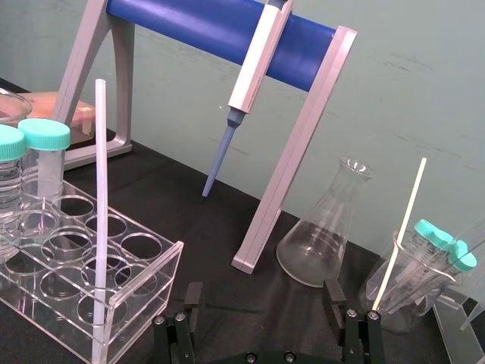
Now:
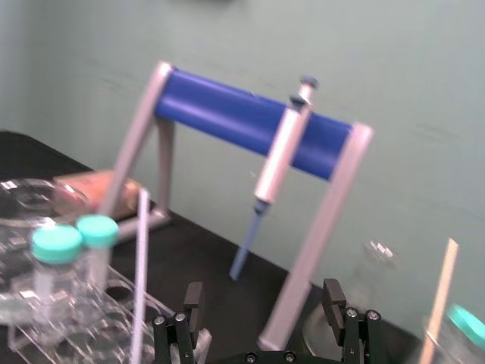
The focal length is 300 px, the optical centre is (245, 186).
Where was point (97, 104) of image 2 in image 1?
[37, 24]
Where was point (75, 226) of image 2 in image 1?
[15, 126]
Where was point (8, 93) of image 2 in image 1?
out of view
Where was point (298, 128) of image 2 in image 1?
[278, 28]
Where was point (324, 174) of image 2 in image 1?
[303, 85]
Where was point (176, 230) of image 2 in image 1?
[138, 158]
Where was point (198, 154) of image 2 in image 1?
[161, 85]
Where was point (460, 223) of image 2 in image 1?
[423, 156]
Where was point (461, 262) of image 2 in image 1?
[419, 193]
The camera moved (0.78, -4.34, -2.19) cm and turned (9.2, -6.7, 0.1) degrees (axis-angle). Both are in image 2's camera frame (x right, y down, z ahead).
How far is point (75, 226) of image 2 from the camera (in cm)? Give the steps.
In image 1: (15, 126)
Lens distortion: small
Without the rotation = (15, 126) rotated by (-9.2, 6.7, -0.1) degrees = (70, 178)
Parallax in y = 178 - 226 = -48 px
Pixels from centre = 178 - 186 = -8 px
Depth = (focal length × move down - pixels from centre × move ahead) / parallax = (300 × (-4.34) - (-8) × (-2.19)) / (-48) = (-1302 - 17.52) / (-48) = -1319.52 / (-48) = 27.5 cm
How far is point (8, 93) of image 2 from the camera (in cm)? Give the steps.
In image 1: out of view, so can't triangulate
Estimated depth ≈ 127.5 cm
